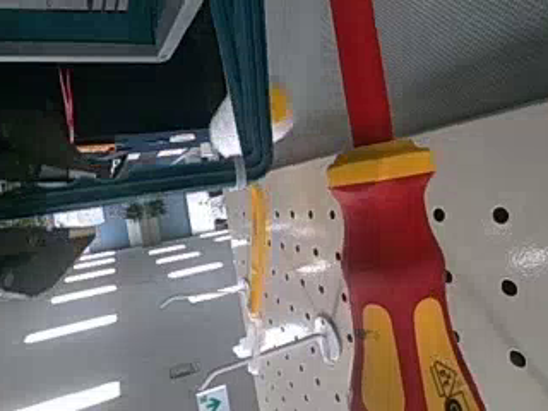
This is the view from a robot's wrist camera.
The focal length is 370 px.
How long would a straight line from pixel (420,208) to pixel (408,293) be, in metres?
They're about 0.02 m apart.
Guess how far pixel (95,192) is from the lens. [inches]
Approximately 4 in.
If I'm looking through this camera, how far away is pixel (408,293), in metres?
The camera is 0.08 m from pixel (408,293).
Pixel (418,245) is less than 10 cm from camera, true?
yes
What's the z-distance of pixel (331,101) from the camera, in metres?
0.28 m from the camera.
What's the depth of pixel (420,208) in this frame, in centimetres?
8 cm or so.
